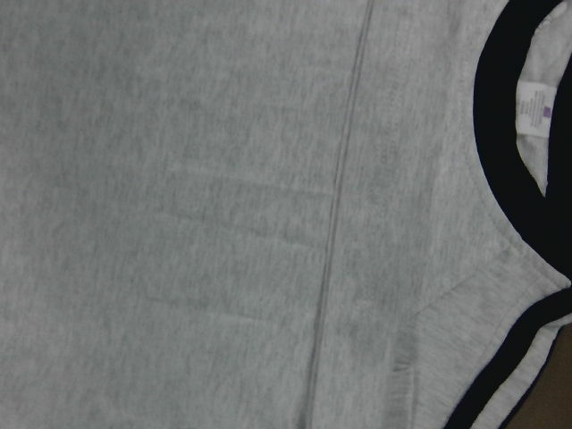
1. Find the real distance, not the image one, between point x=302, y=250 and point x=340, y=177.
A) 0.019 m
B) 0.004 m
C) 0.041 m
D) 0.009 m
C) 0.041 m
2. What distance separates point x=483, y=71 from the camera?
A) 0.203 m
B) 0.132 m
A) 0.203 m
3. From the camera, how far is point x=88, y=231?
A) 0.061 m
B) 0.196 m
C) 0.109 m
B) 0.196 m
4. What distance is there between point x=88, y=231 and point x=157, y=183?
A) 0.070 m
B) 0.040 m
B) 0.040 m
